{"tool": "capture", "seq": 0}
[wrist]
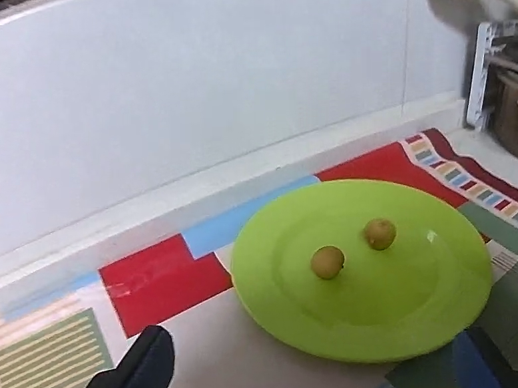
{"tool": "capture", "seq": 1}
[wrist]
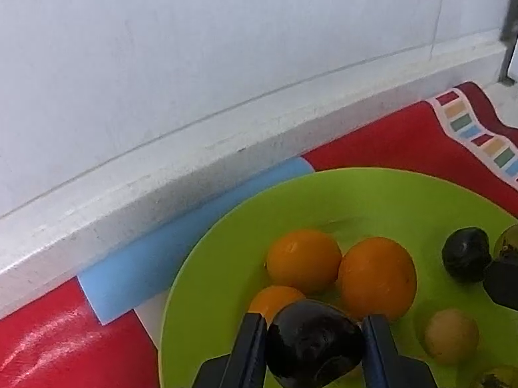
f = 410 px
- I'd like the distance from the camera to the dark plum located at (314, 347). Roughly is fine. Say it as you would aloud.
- eleven centimetres
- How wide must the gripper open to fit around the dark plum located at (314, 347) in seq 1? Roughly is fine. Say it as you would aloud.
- three centimetres
